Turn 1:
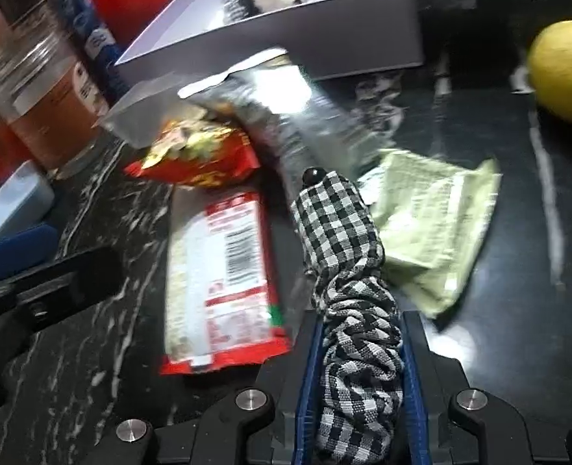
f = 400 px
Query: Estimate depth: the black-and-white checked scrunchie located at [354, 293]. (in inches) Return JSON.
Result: {"result_in": 4.3}
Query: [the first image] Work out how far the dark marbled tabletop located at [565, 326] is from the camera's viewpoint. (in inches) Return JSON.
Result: {"result_in": 4.6}
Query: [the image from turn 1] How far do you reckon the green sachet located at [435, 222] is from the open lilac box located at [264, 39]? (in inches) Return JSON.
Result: {"result_in": 6.5}
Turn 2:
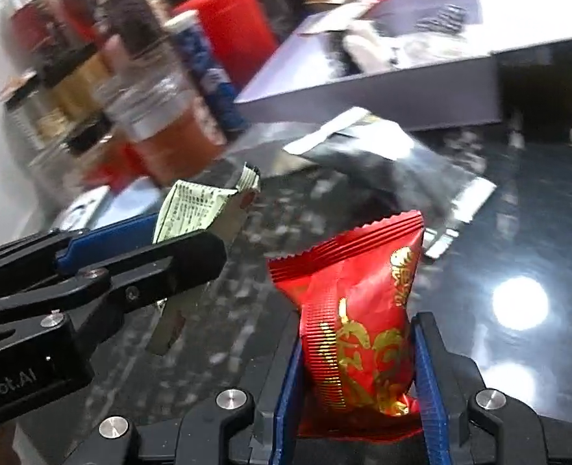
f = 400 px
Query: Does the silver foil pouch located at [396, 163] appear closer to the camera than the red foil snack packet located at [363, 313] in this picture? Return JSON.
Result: {"result": false}
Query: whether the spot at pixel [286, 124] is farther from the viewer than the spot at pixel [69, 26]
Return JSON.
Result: {"result": false}
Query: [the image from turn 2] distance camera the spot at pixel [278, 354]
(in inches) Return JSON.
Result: {"result_in": 3.8}
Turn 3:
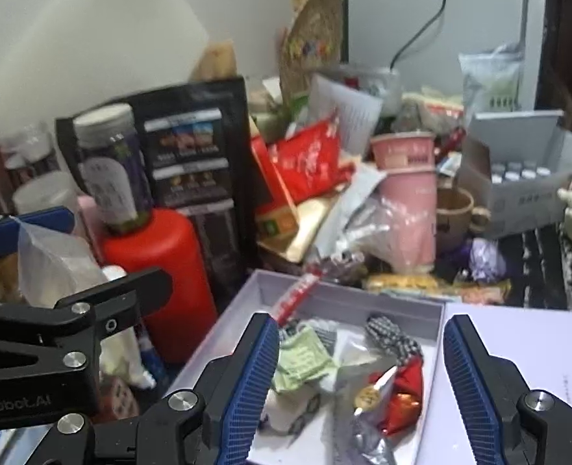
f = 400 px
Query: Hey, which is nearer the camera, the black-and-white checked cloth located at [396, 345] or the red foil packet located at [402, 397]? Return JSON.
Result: {"result": "red foil packet"}
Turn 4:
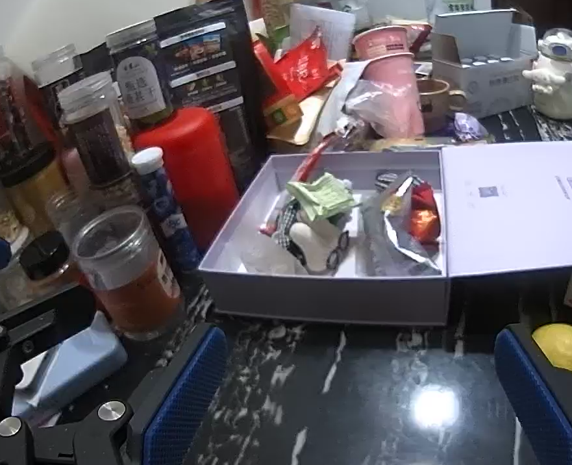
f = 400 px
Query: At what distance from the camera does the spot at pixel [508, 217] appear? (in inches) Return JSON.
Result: {"result_in": 12.3}
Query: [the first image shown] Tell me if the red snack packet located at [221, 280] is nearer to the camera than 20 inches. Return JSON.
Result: {"result": true}
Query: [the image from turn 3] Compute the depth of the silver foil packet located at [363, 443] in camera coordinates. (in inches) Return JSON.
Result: {"result_in": 10.6}
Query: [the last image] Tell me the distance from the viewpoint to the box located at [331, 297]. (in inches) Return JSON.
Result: {"result_in": 13.2}
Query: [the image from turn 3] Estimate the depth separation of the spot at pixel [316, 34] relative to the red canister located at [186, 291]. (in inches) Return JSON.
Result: {"result_in": 10.6}
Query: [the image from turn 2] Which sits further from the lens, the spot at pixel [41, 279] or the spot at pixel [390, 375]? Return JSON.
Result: {"result": "spot at pixel [41, 279]"}
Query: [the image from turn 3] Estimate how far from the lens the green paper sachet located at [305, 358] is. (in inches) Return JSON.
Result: {"result_in": 13.9}
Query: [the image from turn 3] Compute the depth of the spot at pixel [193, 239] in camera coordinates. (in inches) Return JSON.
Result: {"result_in": 15.7}
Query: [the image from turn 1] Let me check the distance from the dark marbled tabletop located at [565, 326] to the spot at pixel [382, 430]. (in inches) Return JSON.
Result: {"result_in": 3.2}
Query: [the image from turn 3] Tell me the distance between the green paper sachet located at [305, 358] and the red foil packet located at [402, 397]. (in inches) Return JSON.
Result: {"result_in": 3.7}
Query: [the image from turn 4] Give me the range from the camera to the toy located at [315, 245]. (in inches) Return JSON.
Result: {"result_in": 15.1}
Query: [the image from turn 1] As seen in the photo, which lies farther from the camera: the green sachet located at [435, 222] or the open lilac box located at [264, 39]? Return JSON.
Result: {"result": "open lilac box"}
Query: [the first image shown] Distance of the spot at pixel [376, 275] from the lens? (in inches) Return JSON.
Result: {"result_in": 4.5}
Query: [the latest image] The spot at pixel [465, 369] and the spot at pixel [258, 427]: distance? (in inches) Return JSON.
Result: {"result_in": 6.7}
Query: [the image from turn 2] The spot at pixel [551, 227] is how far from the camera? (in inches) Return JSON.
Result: {"result_in": 7.5}
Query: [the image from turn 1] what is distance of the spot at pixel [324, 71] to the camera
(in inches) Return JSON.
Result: {"result_in": 9.8}
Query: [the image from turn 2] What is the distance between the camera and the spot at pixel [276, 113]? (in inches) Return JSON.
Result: {"result_in": 13.5}
